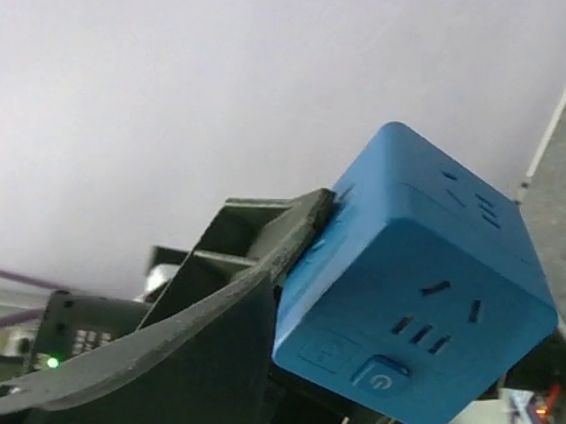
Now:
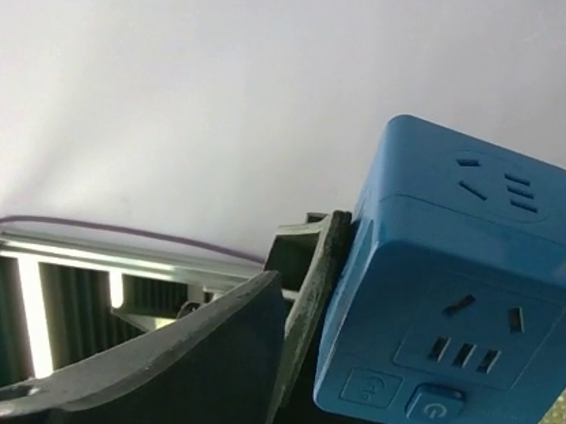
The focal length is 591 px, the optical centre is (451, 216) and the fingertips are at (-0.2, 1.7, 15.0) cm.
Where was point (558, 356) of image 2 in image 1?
[497, 352]
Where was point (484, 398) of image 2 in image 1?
[424, 379]
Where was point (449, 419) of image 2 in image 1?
[389, 393]
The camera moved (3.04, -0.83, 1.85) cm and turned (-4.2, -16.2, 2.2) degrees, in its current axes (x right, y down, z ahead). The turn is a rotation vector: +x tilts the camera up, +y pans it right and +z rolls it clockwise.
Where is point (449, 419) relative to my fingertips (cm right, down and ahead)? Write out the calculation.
In image 1: (389, 393)
Lens distortion: small
With the camera's turn undone = (389, 393) rotated by (4.2, 16.2, -2.2) degrees = (563, 347)
Disparity in x = 563 - 449 = 114 px
Pixels from centre = 563 - 451 = 112 px
Depth = (focal length · move right - pixels from centre · move ahead) / disparity = (591 · 3.04 - 112 · 1.85) / 114 = (1796.64 - 207.2) / 114 = 1589.44 / 114 = 13.9 cm
Right of the camera = (x - centre x) · depth / focal length = (449 - 451) · 13.9 / 591 = 0.0 cm
Down from the camera = (y - centre y) · depth / focal length = (419 - 216) · 13.9 / 591 = 4.8 cm
From the fingertips = (right, down, depth) - fingertips = (0.0, 4.8, 13.9) - (-0.2, 1.7, 15.0) = (0.2, 3.1, -1.1) cm
Between the fingers? maybe
